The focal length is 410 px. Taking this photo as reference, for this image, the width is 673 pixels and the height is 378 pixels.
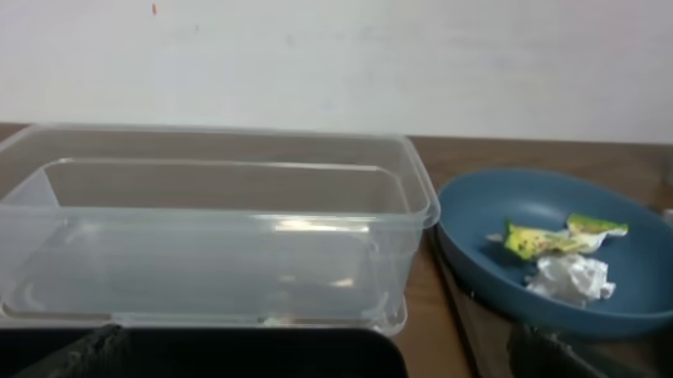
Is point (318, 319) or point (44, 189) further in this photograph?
point (44, 189)

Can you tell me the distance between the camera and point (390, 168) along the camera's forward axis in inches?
14.07

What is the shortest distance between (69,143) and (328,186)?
232 millimetres

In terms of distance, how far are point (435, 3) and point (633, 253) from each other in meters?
0.37

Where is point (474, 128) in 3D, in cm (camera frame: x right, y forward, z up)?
(20.9, 62.9, 9.1)

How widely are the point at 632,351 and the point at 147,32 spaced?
613 mm

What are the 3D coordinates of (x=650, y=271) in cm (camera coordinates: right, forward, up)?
(26.2, 34.7, -6.9)

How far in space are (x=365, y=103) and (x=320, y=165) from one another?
0.26 m

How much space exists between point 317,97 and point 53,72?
36.9cm

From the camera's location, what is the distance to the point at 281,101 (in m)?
0.59

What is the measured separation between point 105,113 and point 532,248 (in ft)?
1.90

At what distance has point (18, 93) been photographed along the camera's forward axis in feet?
1.84

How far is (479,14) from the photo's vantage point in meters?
0.55

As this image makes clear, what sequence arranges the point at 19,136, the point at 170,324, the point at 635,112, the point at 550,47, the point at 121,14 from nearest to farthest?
the point at 170,324, the point at 19,136, the point at 121,14, the point at 550,47, the point at 635,112

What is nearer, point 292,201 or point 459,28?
point 292,201

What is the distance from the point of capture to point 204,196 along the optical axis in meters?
0.38

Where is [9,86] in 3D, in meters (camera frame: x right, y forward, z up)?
(-0.462, 0.555, 0.146)

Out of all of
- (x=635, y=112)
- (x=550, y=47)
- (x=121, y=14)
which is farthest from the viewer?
(x=635, y=112)

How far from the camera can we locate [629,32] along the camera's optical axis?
0.57 meters

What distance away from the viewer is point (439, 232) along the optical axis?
0.34m

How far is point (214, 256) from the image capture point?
0.26 m

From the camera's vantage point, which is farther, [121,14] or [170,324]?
[121,14]

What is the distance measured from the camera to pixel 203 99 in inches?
22.87
